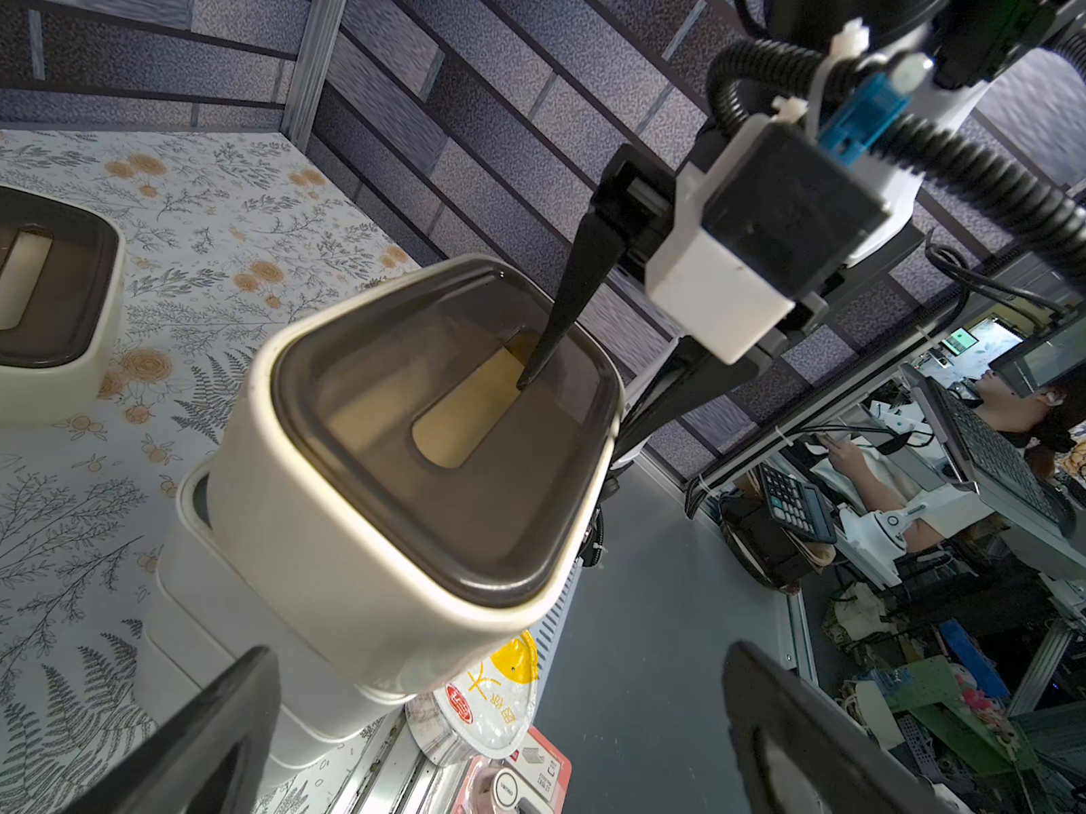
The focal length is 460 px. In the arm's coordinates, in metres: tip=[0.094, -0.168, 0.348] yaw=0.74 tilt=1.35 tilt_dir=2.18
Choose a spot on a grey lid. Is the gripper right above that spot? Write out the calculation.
Grey lid: pixel (477, 518)
Going straight down, the gripper lands: below the picture
Gap right in the picture ≈ 0.005 m
Gap up in the picture ≈ 0.048 m
Picture right, in the arm's axes = (cos(yaw), sin(yaw)) = (cos(0.74), sin(0.74)) = (0.738, 0.674)
Picture up, in the arm's axes = (-sin(yaw), cos(yaw)) = (-0.674, 0.738)
Move = gap right × picture right + gap up × picture up = 0.005 × (0.738, 0.674) + 0.048 × (-0.674, 0.738) = (-0.029, 0.039) m
New position = tip + move = (0.094, -0.168) + (-0.029, 0.039) = (0.065, -0.129) m
Length of the move = √((-0.029)² + 0.039²) = 0.049 m
Lined up (within 0.02 m)? 0.049 ≥ 0.02, so no
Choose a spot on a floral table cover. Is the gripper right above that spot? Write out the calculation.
Floral table cover: pixel (2, 527)
Going straight down, the gripper lands: below the picture
Gap right in the picture ≈ -0.212 m
Gap up in the picture ≈ 0.148 m
Picture right, in the arm's axes = (cos(yaw), sin(yaw)) = (cos(0.74), sin(0.74)) = (0.738, 0.674)
Picture up, in the arm's axes = (-sin(yaw), cos(yaw)) = (-0.674, 0.738)
Move = gap right × picture right + gap up × picture up = -0.212 × (0.738, 0.674) + 0.148 × (-0.674, 0.738) = (-0.256, -0.034) m
New position = tip + move = (0.094, -0.168) + (-0.256, -0.034) = (-0.162, -0.202) m
Length of the move = √((-0.256)² + (-0.034)²) = 0.258 m
Lined up (within 0.02 m)? 0.258 ≥ 0.02, so no
